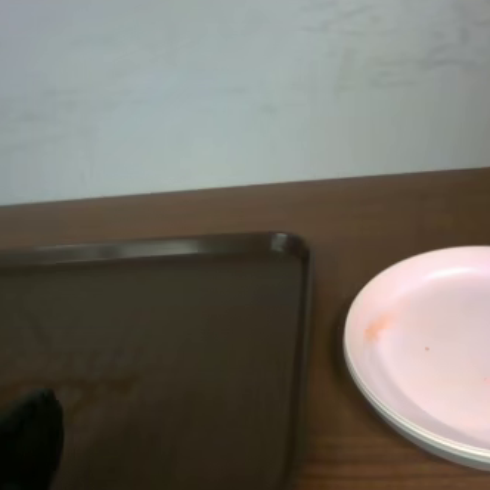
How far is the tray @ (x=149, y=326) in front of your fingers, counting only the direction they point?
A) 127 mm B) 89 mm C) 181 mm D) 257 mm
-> D)
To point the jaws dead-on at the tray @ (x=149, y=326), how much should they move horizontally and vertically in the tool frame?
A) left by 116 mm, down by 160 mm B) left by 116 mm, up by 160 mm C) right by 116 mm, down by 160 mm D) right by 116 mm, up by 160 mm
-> A)
